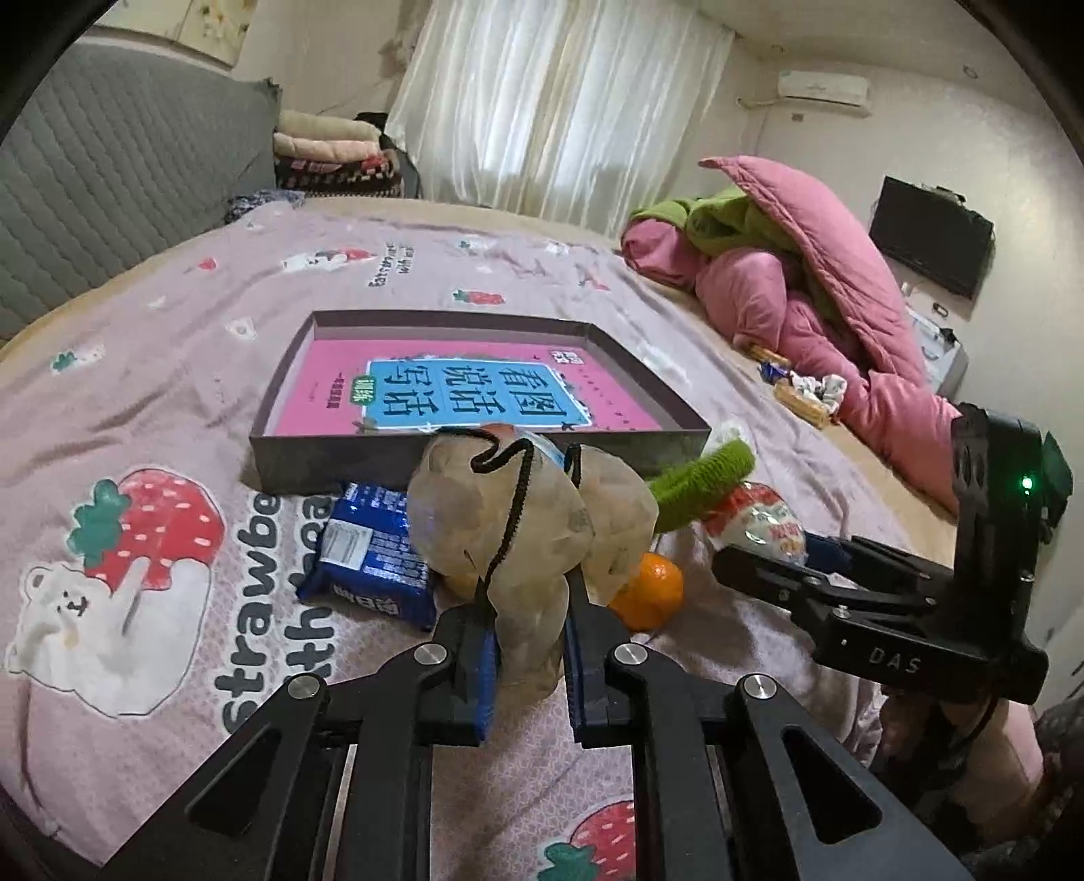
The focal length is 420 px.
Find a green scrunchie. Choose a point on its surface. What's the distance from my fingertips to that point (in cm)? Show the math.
Where the fingertips would meet: at (534, 574), depth: about 13.1 cm
Green scrunchie: at (705, 475), depth: about 19.3 cm
Ahead = object depth - fingertip depth = 19.3 - 13.1 = 6.2 cm
Right of the fingertips: about 8.3 cm
Down from the fingertips: about -3.0 cm
Distance = sqrt(ahead^2 + right^2 + down^2) = sqrt(6.2^2 + 8.3^2 + (-3.0)^2) = 10.8 cm
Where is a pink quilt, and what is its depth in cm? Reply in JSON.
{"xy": [820, 265], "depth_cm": 59.2}
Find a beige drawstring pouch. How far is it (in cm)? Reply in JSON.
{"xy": [522, 516], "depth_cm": 9.4}
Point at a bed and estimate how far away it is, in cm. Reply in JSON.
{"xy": [204, 326], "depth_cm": 31.2}
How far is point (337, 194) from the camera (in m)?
1.45
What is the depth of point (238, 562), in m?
0.16
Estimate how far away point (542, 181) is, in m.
2.36
